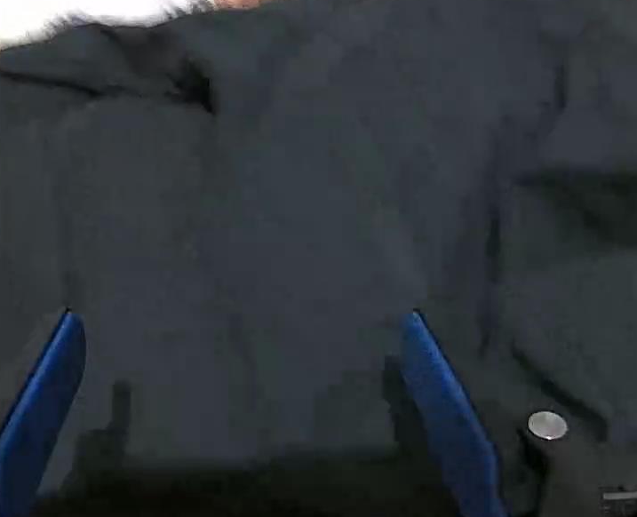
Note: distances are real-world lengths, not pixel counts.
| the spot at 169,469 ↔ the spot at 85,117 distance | 6 in |
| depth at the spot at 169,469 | 5 in |
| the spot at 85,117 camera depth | 8 in |
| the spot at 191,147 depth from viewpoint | 8 in |
